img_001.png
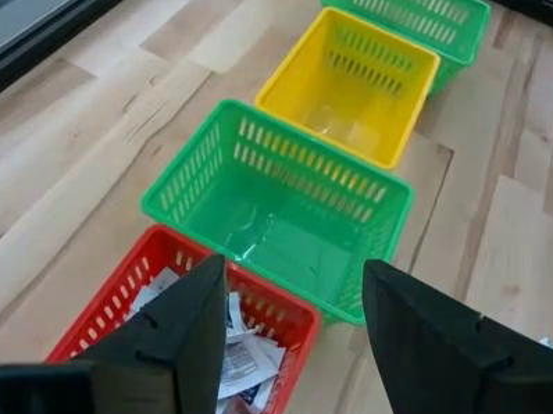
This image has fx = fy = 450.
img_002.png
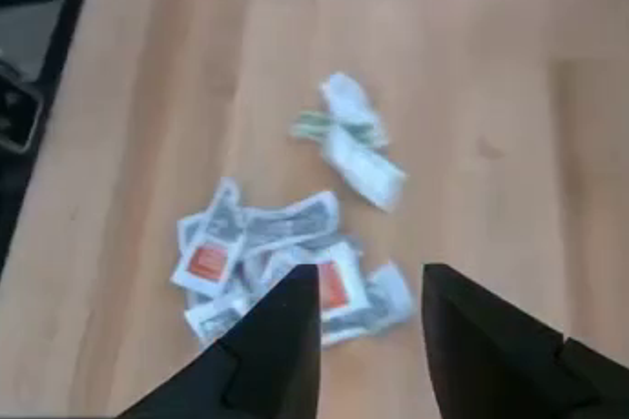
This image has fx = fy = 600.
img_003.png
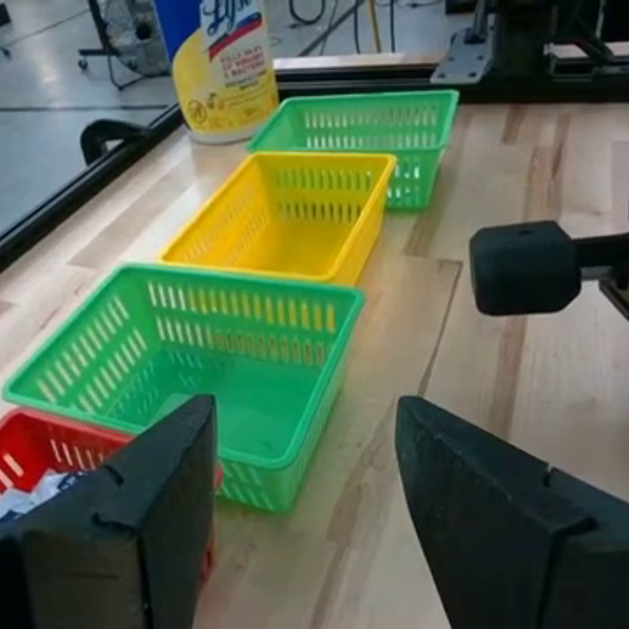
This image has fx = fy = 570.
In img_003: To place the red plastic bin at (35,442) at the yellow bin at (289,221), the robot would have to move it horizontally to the right in the image.
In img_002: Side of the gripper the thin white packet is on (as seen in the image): left
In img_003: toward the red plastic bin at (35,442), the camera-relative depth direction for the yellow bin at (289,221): closer
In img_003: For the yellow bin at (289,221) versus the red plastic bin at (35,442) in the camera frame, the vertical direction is up.
